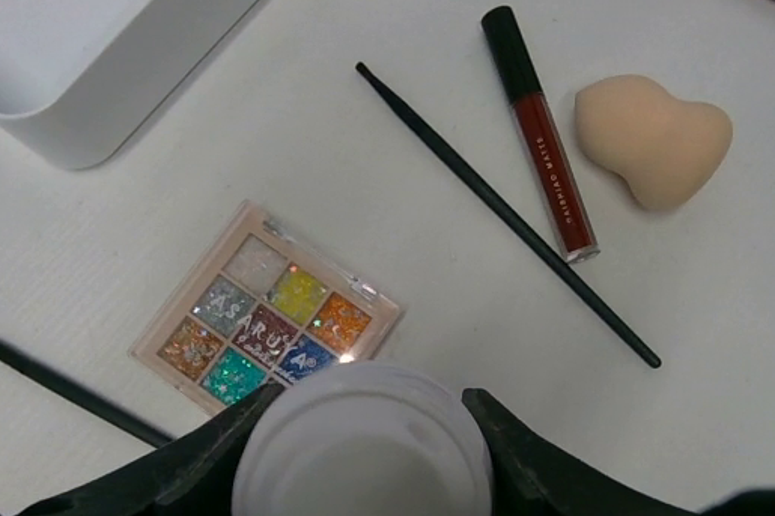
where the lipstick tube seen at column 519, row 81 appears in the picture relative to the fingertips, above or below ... above
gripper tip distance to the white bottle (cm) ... 6.1
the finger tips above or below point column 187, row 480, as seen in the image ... above
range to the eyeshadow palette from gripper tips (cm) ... 8.1
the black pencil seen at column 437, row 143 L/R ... right
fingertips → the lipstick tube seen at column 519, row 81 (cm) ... 14.4
